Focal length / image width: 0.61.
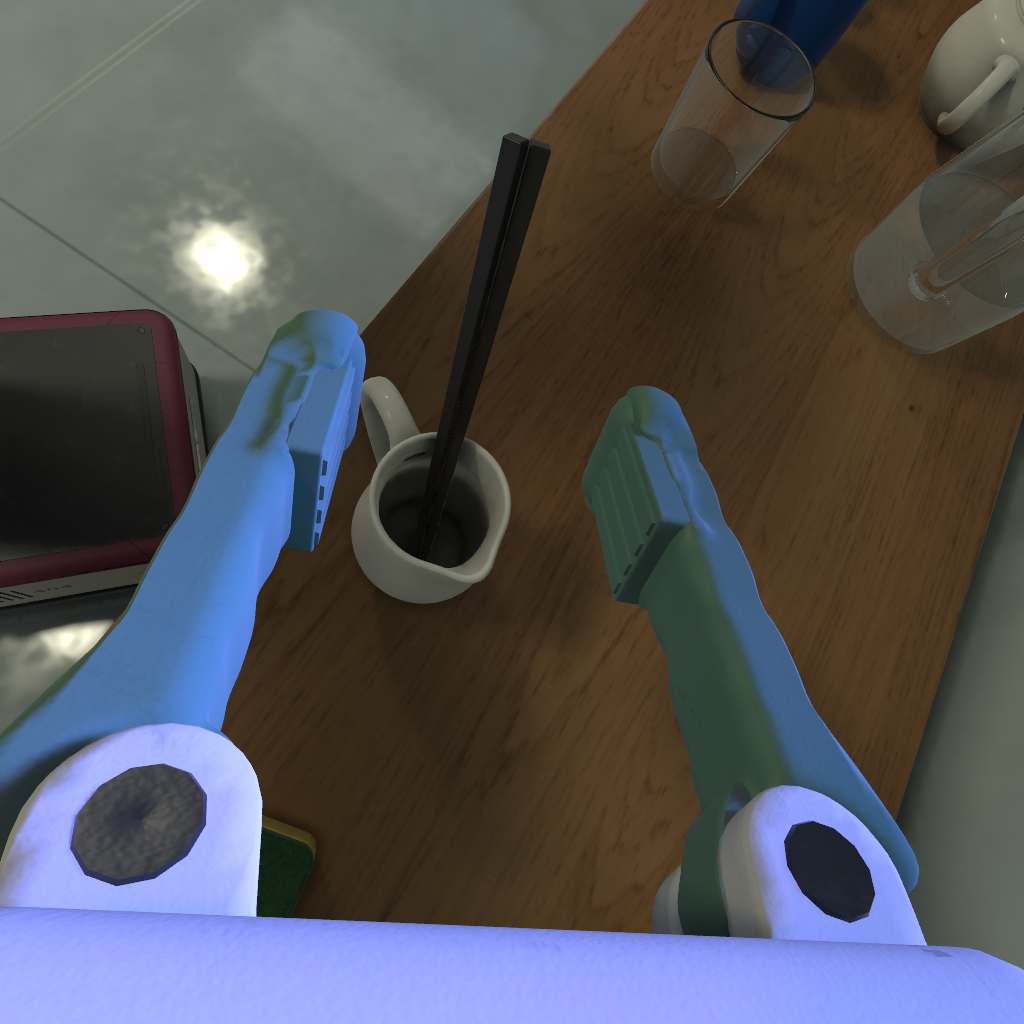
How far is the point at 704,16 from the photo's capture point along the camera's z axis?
0.548m

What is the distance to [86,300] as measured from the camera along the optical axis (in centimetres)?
116.5

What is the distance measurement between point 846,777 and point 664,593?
0.129ft

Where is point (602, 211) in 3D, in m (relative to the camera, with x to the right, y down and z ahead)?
(0.066, -0.220, 0.467)

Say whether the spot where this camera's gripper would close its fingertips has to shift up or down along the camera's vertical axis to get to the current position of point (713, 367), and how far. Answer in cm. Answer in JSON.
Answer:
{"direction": "up", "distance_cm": 8.3}

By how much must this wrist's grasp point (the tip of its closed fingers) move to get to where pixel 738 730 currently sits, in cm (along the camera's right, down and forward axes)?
(3.5, 4.8, -5.2)

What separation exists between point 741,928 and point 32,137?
166.8 centimetres

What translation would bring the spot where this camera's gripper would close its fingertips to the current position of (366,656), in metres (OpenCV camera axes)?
(-0.073, 0.099, 0.214)

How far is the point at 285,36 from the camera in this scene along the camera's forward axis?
1.418 metres

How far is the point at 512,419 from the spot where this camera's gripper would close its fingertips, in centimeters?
27.5

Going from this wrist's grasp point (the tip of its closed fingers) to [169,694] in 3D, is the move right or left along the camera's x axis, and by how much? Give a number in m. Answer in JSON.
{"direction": "left", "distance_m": 0.027}

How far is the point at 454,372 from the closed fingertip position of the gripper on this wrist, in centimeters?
12.4

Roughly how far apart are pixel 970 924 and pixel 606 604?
0.836 feet

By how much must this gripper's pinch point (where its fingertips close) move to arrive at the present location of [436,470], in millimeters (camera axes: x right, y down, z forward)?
(-28, 1, 155)

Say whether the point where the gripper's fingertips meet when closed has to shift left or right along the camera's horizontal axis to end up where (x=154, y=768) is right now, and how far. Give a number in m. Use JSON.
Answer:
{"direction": "left", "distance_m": 0.024}

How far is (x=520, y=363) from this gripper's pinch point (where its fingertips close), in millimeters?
294

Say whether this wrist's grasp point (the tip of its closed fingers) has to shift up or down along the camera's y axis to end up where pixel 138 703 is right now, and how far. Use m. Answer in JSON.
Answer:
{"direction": "down", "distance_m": 0.038}

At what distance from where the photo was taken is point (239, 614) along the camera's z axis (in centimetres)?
7.5

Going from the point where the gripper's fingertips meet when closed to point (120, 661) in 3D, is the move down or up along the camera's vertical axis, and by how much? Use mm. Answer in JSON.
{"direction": "down", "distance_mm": 35}

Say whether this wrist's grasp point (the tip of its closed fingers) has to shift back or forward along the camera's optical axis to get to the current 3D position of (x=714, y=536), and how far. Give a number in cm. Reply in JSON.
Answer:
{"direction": "back", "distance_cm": 2.7}
